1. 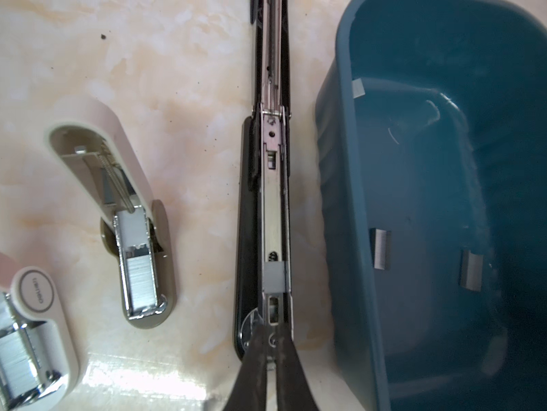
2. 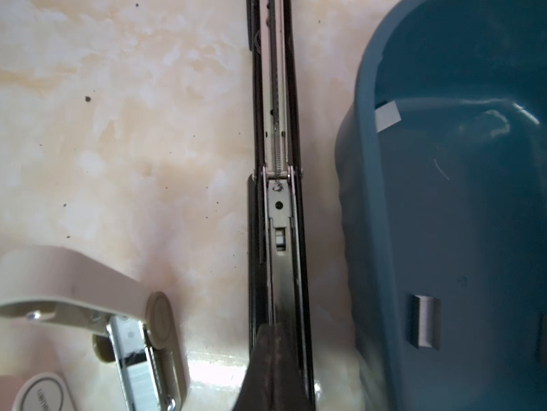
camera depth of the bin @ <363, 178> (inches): 3
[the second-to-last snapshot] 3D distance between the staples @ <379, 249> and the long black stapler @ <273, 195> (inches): 4
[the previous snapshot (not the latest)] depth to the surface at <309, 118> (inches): 7
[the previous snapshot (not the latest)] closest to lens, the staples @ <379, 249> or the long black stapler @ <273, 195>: long black stapler
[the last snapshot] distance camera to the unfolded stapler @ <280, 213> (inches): 5
